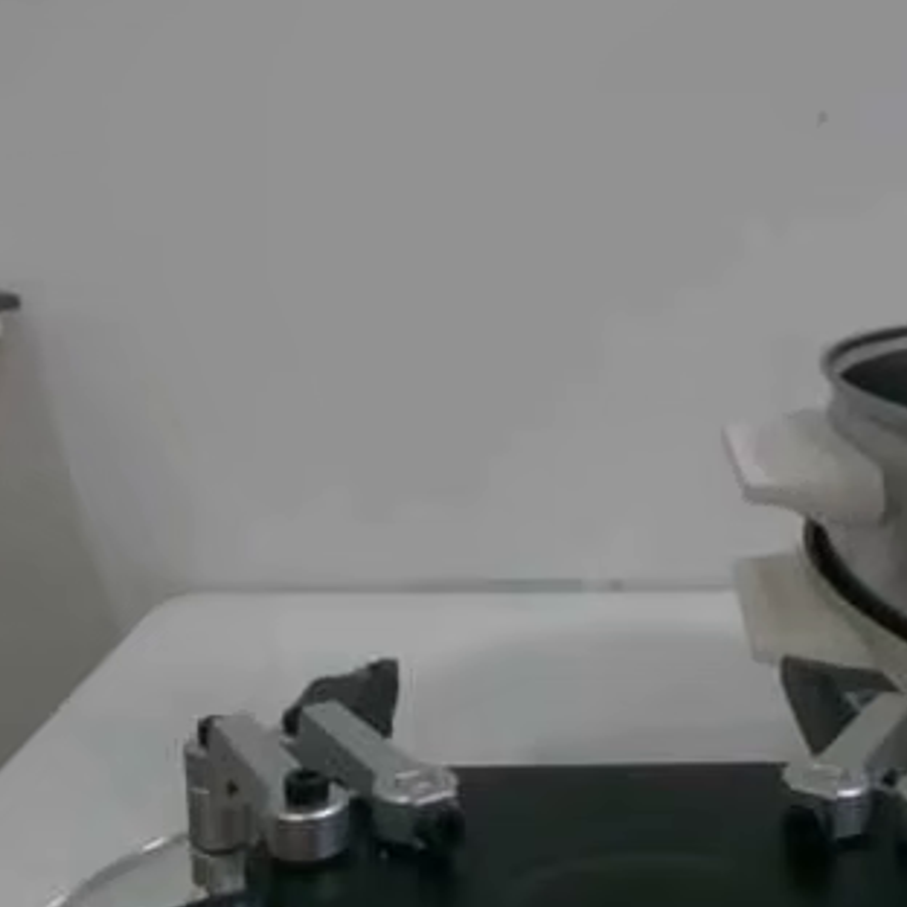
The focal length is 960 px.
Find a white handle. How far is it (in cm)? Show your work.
Position in the image: (803, 472)
Edge pixels: (734, 466), (876, 466)
Span in the image = 876 − 734 = 142 px
True span ≈ 4.8 cm
Depth = focal length × true span ÷ span in the image = 960 × 4.8 ÷ 142 = 32.5 cm
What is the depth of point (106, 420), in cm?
67.6
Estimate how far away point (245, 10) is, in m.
0.602
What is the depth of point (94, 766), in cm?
49.9
